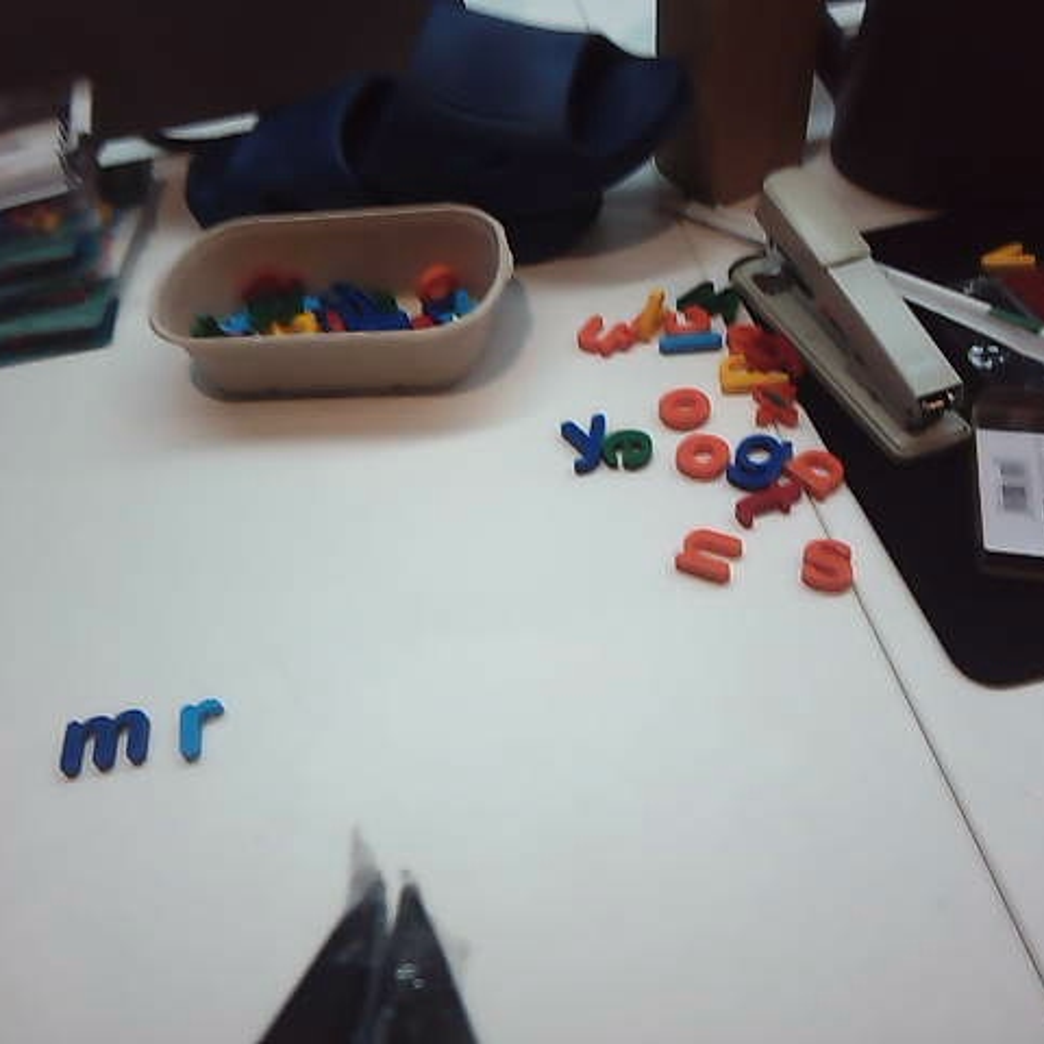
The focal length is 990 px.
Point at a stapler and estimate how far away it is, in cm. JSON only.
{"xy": [818, 288], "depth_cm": 46.7}
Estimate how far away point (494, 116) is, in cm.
52.2
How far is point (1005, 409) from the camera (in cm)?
43.1
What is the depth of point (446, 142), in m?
0.531
